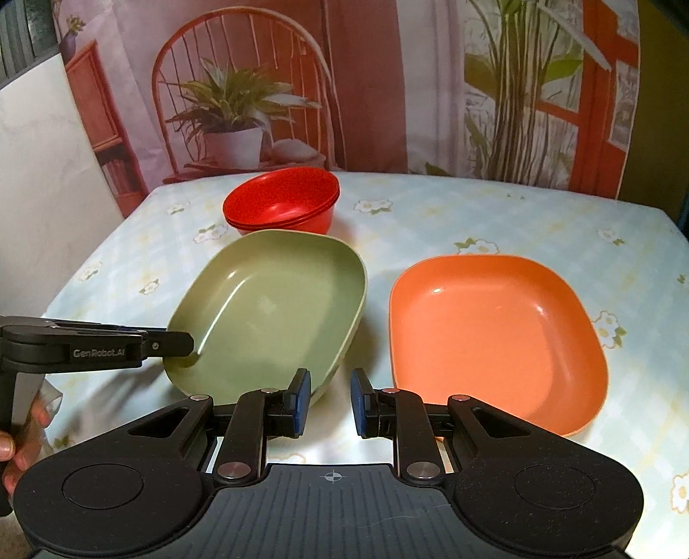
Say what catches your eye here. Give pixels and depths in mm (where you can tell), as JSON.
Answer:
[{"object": "green plate", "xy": [271, 310], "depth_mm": 207}, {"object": "white wall", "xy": [43, 172]}, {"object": "printed backdrop", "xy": [388, 86], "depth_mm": 423}, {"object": "orange plate", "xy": [495, 331], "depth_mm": 219}]

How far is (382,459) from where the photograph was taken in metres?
0.178

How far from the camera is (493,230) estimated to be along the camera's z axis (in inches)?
12.55

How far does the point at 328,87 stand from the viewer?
448mm

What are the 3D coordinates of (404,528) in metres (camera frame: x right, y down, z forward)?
(0.012, 0.037, 0.042)

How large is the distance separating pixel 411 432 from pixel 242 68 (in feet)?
2.013

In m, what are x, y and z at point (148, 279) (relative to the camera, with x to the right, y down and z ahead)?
(-0.218, -0.025, 0.342)

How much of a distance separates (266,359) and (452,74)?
18.68 inches

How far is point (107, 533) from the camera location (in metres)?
0.032

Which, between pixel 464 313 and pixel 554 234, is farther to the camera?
pixel 554 234

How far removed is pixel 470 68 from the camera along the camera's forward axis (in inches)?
13.89

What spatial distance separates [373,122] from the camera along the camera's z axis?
48.1cm

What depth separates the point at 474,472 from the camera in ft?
0.173

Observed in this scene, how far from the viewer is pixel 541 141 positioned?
38.3cm

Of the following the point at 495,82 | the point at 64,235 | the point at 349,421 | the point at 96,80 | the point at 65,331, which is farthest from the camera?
the point at 64,235

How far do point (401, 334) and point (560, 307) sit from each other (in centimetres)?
13.1

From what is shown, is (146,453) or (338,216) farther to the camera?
(338,216)

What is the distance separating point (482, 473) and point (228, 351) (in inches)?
6.92
